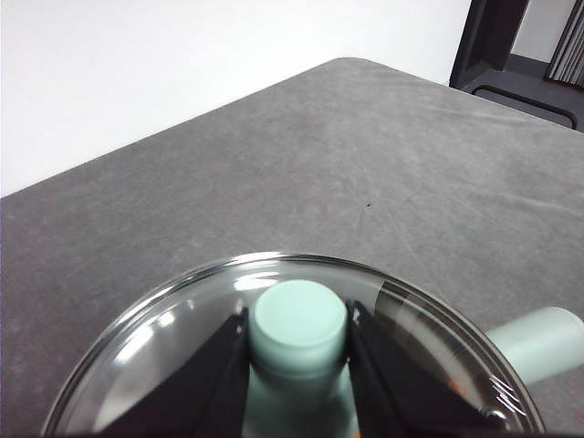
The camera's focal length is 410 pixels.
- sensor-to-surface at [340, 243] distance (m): 0.414
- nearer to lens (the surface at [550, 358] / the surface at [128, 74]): surface at [550, 358]
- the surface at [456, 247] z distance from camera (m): 0.418
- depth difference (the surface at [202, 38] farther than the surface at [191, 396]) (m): 0.460
